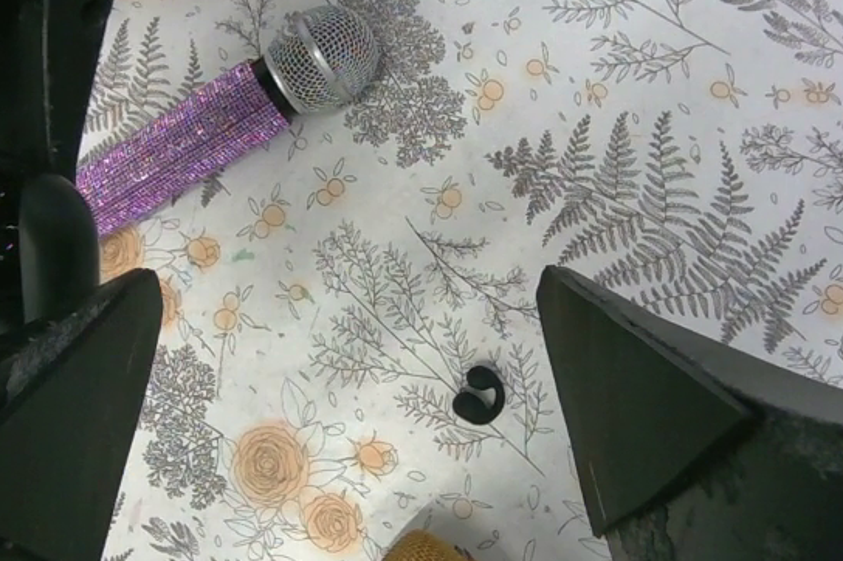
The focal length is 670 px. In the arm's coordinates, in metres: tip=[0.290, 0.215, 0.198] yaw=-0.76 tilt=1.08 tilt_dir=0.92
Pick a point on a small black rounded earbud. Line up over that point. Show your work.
Small black rounded earbud: pixel (470, 406)
Going straight down, the gripper lands at: (435, 310)
Gap right in the image ≈ 0.016 m
Gap up in the image ≈ -0.046 m
Image right, in the arm's axes = (cos(yaw), sin(yaw)) = (cos(-0.76), sin(-0.76)) = (0.725, -0.689)
Image up, in the arm's axes = (-sin(yaw), cos(yaw)) = (0.689, 0.725)
Move = gap right × image right + gap up × image up = 0.016 × (0.725, -0.689) + (-0.046) × (0.689, 0.725) = (-0.020, -0.044) m
Goal = tip + move = (0.290, 0.215) + (-0.020, -0.044) = (0.270, 0.171) m
Distance to move = √((-0.020)² + (-0.044)²) = 0.048 m
Lined up before the move (within 0.02 m)? 0.048 ≥ 0.02, so no
